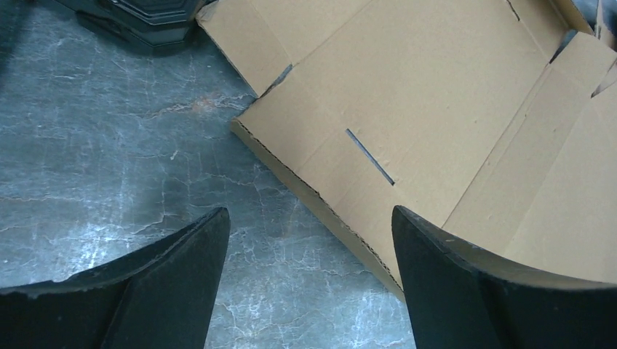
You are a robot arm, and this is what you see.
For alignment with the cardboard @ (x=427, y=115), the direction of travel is right.
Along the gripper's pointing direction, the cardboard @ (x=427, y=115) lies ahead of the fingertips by 13.6 cm.
